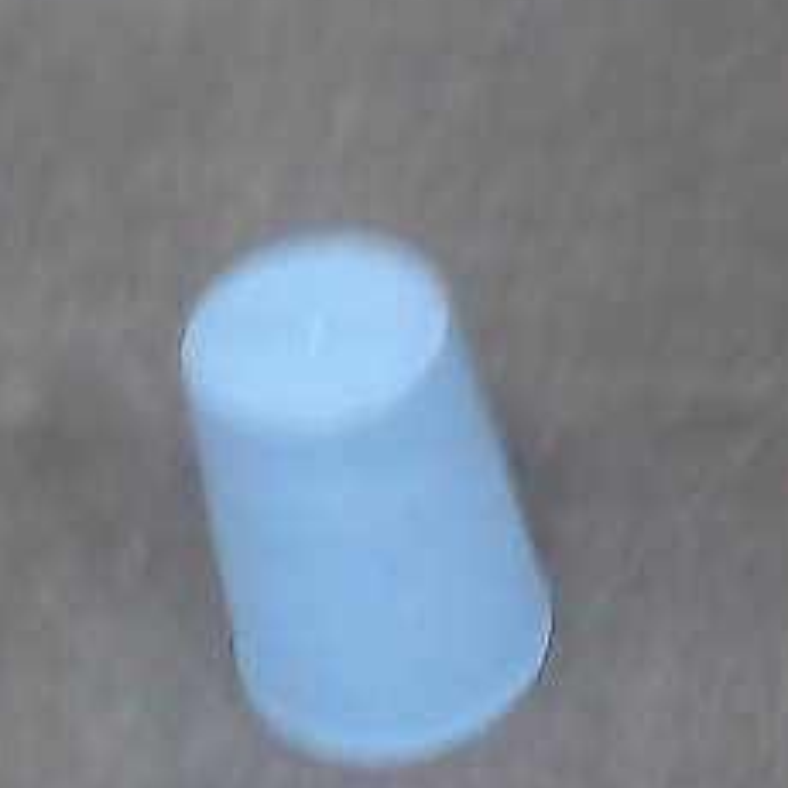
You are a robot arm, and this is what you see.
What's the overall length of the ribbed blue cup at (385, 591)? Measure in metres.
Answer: Around 0.13 m.
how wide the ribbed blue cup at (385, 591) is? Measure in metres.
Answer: Around 0.07 m.
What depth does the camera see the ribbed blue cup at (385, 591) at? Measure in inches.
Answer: Around 14 in.
